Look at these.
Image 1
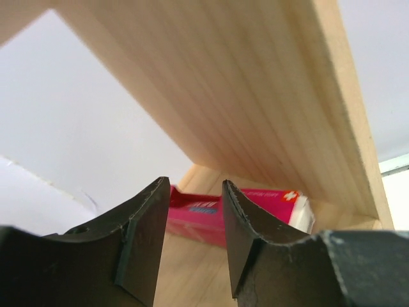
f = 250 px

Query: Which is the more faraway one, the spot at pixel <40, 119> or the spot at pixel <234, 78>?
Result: spot at pixel <40, 119>
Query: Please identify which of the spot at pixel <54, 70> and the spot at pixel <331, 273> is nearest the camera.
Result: spot at pixel <331, 273>
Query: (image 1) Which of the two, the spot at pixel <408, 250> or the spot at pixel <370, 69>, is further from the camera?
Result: spot at pixel <370, 69>
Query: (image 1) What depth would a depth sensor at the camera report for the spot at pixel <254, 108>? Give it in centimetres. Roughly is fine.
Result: 14
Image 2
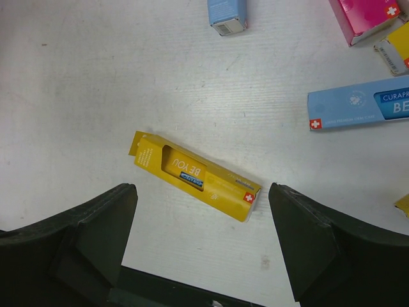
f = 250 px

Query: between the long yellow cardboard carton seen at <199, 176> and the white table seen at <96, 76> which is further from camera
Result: white table
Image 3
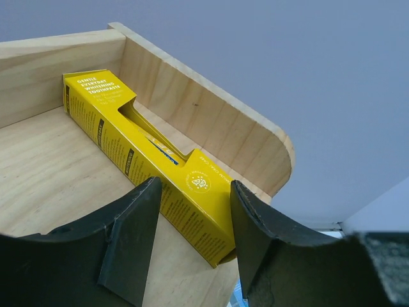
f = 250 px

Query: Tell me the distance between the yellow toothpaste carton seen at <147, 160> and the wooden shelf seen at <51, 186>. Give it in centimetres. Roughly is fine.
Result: 6
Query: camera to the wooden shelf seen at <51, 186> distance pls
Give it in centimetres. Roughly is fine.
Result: 15
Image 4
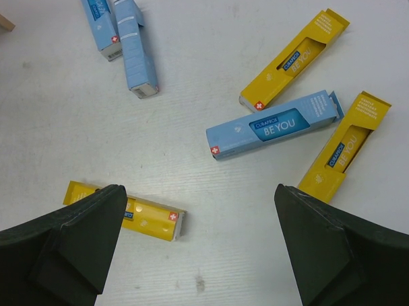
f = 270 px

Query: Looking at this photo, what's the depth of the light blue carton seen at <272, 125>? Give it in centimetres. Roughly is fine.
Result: 34
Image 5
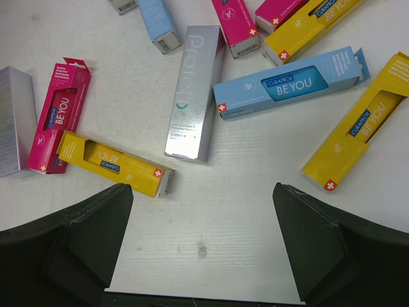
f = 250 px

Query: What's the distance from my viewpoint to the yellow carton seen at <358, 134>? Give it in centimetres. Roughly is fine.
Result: 26
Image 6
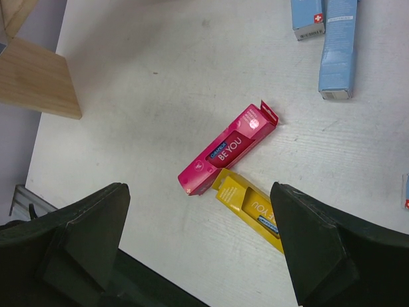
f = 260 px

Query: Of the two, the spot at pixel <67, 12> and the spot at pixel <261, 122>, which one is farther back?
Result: spot at pixel <67, 12>
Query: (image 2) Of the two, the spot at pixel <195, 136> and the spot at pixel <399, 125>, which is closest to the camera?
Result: spot at pixel <399, 125>
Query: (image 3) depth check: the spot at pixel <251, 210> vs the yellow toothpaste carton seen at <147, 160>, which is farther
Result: yellow toothpaste carton seen at <147, 160>
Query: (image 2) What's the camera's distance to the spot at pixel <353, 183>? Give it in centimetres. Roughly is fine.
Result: 26
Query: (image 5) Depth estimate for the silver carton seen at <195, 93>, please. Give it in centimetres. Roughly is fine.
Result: 30
